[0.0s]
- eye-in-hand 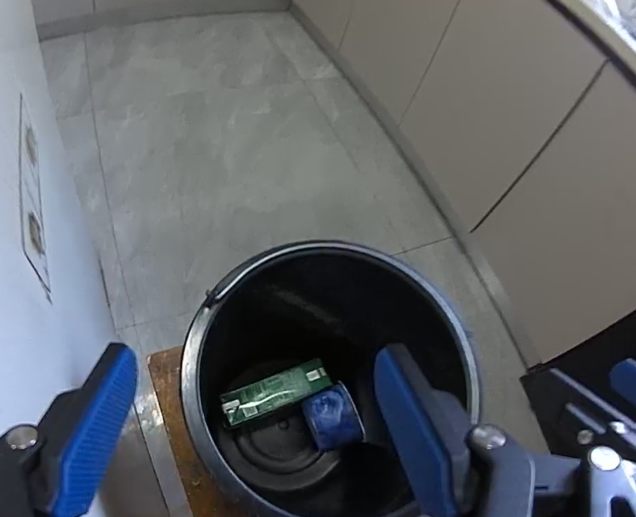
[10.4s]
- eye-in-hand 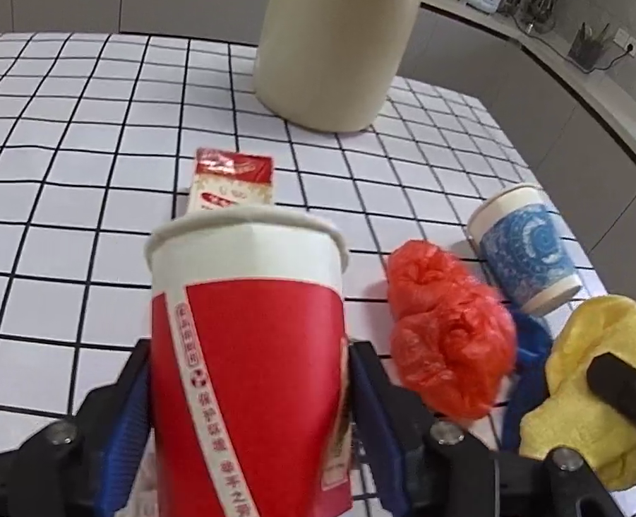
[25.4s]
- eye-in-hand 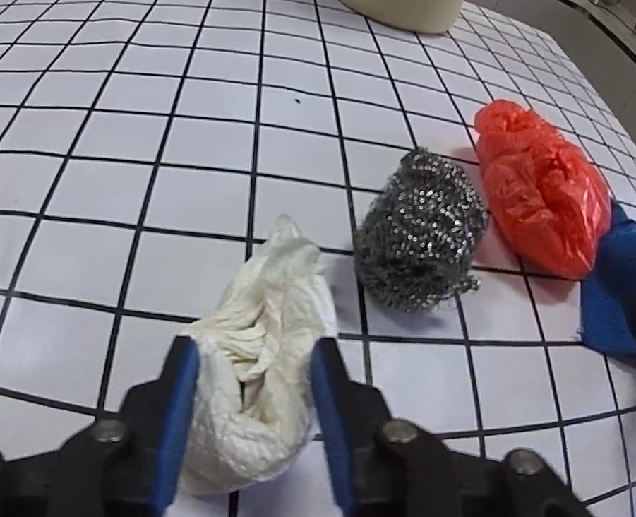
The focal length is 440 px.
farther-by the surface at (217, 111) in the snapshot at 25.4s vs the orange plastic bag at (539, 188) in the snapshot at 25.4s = 0.031 m
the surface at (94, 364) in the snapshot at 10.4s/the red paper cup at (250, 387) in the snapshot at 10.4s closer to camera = The red paper cup at (250, 387) in the snapshot at 10.4s
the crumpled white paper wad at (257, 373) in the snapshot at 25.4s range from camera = 0.119 m
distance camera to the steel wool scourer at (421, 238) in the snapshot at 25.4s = 0.145 m
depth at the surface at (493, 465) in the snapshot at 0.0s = 0.072 m
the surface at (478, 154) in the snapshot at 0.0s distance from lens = 1.141 m
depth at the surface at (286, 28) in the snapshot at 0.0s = 1.734 m
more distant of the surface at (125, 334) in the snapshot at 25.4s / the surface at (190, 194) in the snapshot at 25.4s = The surface at (190, 194) in the snapshot at 25.4s
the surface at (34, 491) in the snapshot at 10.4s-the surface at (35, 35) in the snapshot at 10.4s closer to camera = The surface at (34, 491) in the snapshot at 10.4s
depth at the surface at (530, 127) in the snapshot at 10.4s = 1.615 m
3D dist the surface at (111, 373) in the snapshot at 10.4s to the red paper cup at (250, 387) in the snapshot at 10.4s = 0.131 m
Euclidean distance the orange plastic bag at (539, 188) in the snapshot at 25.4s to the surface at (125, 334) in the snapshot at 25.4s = 0.190 m
